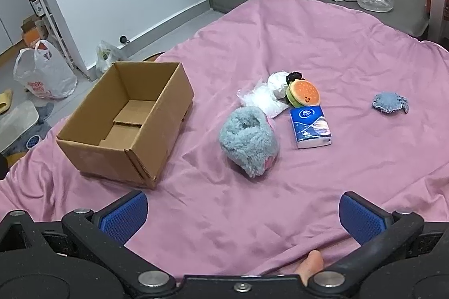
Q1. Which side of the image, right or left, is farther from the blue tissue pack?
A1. left

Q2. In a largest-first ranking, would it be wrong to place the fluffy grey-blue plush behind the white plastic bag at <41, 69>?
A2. no

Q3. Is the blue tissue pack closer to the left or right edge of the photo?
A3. right

